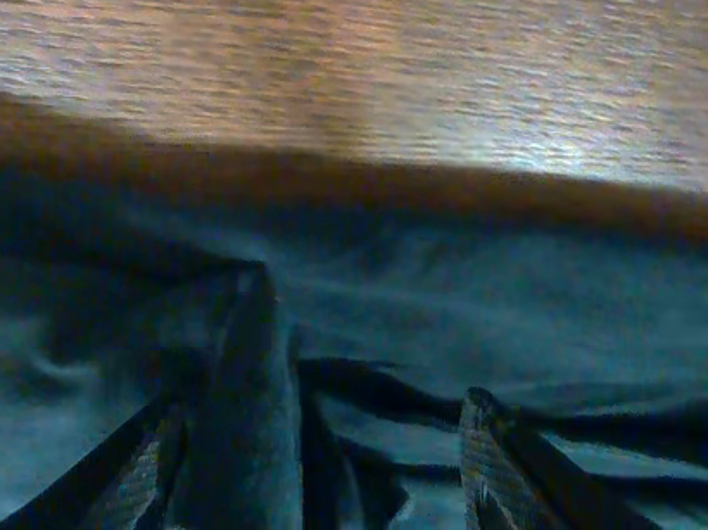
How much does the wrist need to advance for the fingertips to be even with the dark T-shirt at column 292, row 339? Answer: 2.7 centimetres.
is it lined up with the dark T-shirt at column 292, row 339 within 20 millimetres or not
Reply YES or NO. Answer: YES
